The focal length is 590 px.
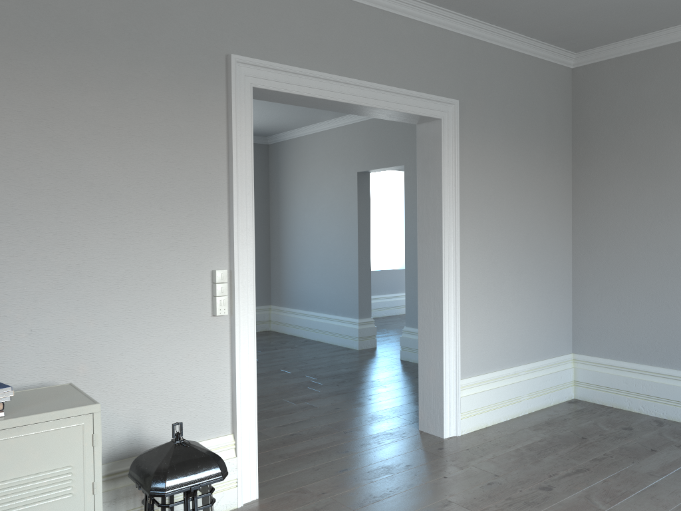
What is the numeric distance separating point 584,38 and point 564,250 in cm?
160

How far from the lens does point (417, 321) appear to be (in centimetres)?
617

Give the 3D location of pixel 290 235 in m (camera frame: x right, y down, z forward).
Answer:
(-0.68, -0.22, 8.03)

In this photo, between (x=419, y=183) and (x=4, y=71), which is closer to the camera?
(x=4, y=71)

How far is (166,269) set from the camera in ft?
8.81

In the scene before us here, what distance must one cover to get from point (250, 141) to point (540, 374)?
2899 millimetres

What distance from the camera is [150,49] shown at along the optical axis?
2.63 metres

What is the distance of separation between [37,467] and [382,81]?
262 centimetres

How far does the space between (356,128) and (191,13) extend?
4.24 m

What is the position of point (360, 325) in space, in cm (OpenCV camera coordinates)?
(23, 86, 691)

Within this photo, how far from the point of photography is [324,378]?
549 cm

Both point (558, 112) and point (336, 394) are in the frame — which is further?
point (336, 394)

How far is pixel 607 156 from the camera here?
178 inches

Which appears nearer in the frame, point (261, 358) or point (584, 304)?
point (584, 304)

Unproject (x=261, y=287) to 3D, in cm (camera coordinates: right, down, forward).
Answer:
(-113, 50, 836)

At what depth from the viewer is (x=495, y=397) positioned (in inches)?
162

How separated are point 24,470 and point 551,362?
149 inches

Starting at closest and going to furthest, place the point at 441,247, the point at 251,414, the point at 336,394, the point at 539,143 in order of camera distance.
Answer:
the point at 251,414, the point at 441,247, the point at 539,143, the point at 336,394

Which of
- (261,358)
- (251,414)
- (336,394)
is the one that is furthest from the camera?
(261,358)

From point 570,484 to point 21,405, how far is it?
104 inches

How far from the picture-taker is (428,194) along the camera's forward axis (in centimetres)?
389

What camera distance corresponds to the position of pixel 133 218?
2.59m

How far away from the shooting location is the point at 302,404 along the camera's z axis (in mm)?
4662
